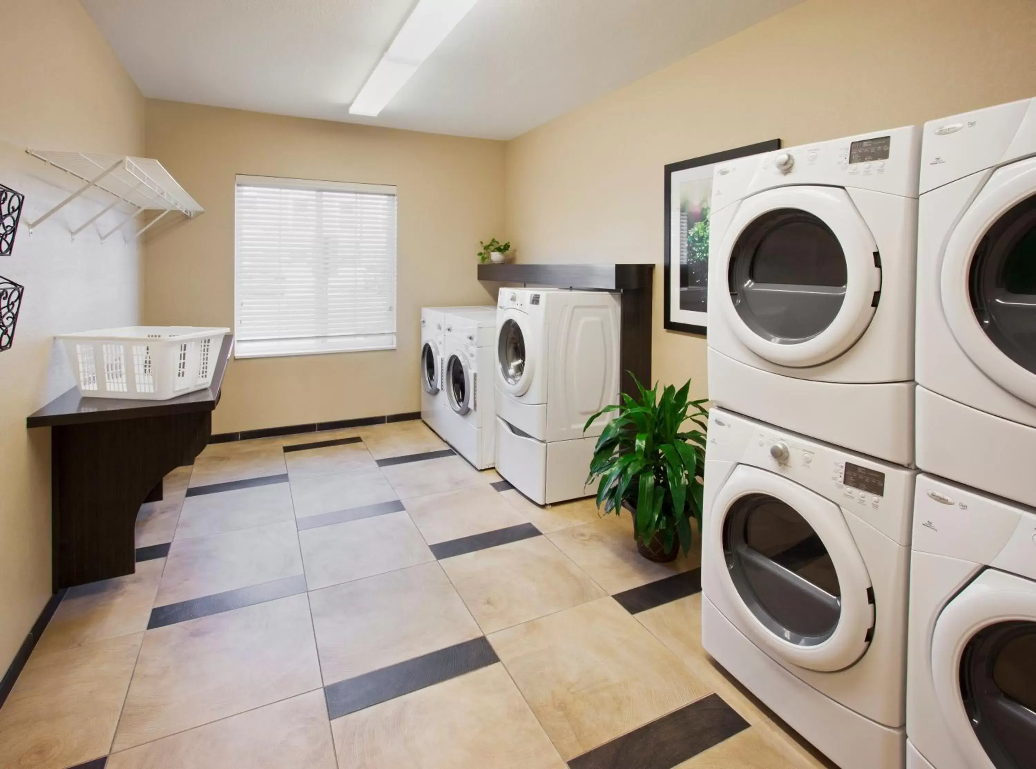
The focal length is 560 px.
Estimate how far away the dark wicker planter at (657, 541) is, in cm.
265.0
